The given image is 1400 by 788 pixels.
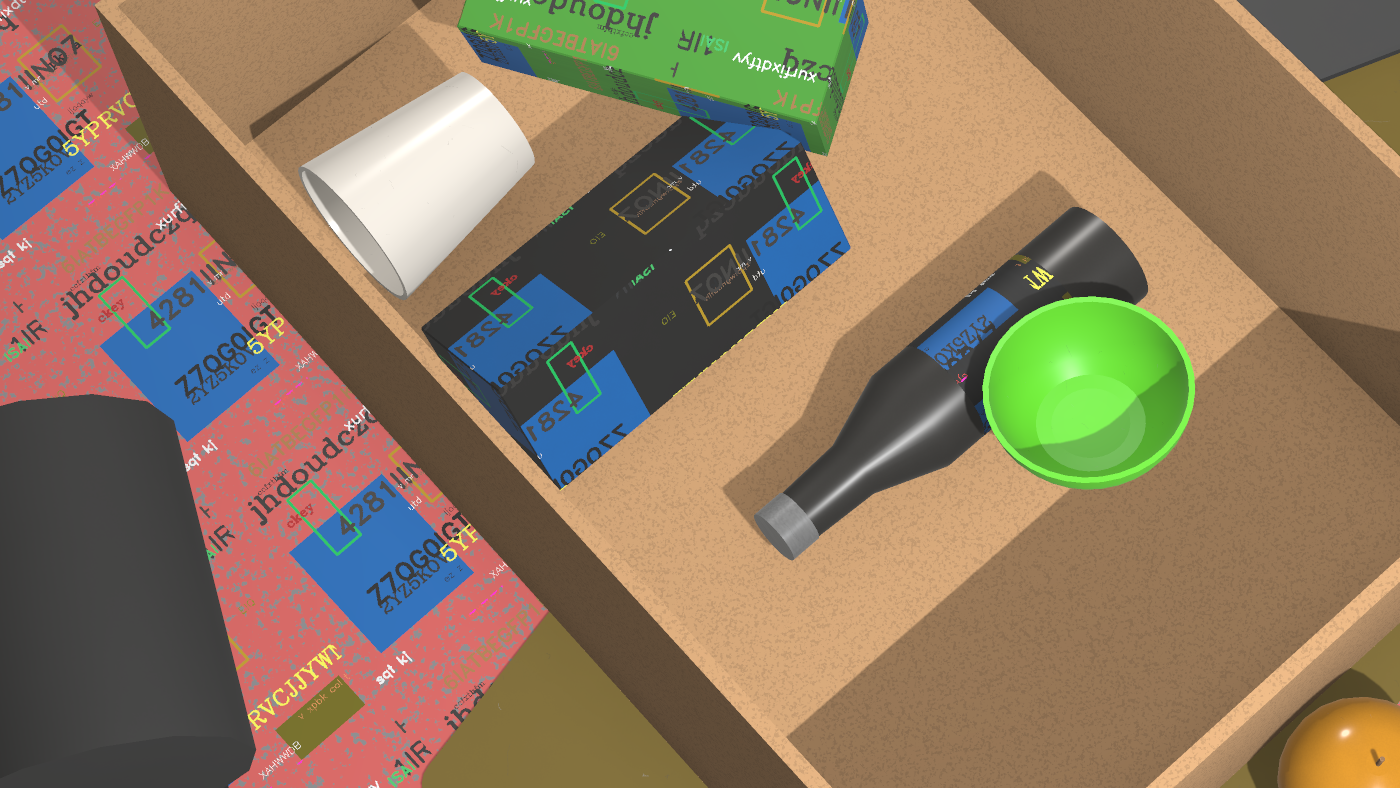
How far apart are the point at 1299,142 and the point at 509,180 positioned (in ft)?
1.323

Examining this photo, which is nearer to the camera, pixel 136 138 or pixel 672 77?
pixel 672 77

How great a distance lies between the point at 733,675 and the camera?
5.289 ft

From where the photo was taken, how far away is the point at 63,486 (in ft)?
3.281

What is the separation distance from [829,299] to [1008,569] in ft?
0.564

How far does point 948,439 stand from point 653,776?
0.733 feet

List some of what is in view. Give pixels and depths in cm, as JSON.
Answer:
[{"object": "bowl", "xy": [1089, 392], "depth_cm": 161.3}, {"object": "cup", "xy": [419, 180], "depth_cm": 161.7}]

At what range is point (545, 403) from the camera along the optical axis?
1.572 metres

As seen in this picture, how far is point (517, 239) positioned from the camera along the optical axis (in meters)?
1.691

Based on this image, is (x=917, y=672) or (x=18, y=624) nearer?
(x=18, y=624)

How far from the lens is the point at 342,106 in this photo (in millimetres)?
1717

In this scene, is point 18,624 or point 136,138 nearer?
point 18,624

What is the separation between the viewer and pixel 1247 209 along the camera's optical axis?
1.625 meters

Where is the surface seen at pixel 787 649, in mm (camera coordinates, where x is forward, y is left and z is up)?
(1616, -44, -129)

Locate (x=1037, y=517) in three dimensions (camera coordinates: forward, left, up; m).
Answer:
(1.639, -0.172, -0.063)

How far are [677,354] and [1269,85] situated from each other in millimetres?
322

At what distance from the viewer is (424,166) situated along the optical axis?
5.311 feet

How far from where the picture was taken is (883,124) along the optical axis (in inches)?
67.42
